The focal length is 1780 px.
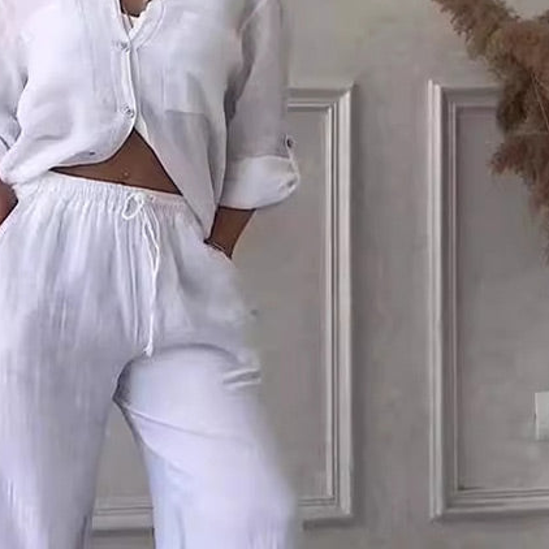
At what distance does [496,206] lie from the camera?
3.35m

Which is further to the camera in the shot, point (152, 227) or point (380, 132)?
point (380, 132)

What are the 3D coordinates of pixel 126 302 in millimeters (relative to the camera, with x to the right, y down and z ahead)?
(-180, 34, 2177)

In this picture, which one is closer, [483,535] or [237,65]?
[237,65]

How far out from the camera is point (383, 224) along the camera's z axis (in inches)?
129

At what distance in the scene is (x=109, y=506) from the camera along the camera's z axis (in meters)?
3.15

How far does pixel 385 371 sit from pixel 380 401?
56mm

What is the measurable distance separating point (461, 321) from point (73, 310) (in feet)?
4.29

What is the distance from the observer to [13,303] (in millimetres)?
2162

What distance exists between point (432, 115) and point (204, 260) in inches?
44.7

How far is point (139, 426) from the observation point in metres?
2.26

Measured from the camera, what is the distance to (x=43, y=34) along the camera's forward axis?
2238mm

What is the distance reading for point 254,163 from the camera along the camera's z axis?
2.33 m

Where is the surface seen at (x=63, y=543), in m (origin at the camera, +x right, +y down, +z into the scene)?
(-0.26, 0.34, 2.21)

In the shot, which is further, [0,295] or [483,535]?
[483,535]

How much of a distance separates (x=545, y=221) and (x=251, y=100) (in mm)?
1050

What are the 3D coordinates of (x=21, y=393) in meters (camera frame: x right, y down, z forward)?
(-0.31, 0.15, 2.17)

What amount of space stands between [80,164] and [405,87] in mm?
1170

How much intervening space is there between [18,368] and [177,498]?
255mm

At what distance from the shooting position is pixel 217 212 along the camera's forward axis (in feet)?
7.65

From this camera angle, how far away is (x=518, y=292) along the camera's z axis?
3367mm
